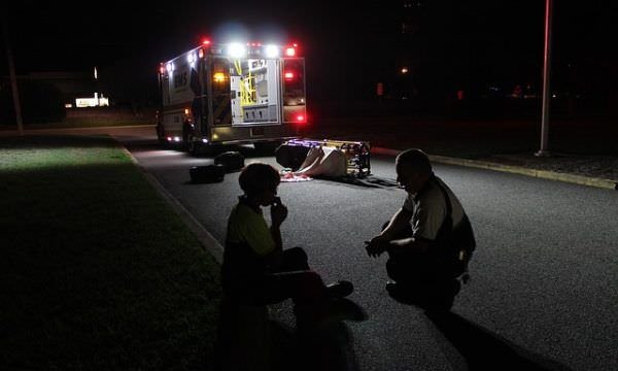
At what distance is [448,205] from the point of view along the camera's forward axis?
3.97 meters

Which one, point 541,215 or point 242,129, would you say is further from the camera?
point 242,129

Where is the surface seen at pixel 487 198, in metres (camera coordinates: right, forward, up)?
(3.00, 9.12, -0.22)

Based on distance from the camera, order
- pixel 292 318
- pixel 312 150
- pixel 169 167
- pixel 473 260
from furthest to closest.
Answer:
pixel 169 167, pixel 312 150, pixel 473 260, pixel 292 318

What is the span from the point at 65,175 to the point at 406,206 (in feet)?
33.0

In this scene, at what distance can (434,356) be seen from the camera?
11.8 feet

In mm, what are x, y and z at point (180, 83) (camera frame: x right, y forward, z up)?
(-4369, 18547, 3456)

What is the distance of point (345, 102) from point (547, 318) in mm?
49931

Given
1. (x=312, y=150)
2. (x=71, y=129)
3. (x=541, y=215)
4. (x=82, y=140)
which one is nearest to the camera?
(x=541, y=215)

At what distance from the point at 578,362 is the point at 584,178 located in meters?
7.70

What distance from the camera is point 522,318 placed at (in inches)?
164

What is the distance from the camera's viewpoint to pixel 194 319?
4074 mm

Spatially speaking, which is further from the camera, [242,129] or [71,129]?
[71,129]

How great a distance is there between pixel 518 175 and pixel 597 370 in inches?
345

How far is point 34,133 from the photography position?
1444 inches

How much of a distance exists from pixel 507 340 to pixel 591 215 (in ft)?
15.1

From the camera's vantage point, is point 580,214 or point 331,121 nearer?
point 580,214

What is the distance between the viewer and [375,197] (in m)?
9.54

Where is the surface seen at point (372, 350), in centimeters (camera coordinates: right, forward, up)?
(43, 371, -113)

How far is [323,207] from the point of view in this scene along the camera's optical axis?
8.72m

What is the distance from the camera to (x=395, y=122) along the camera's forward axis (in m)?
36.9

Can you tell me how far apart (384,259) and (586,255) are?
2.13 m

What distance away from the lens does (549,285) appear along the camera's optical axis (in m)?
4.87
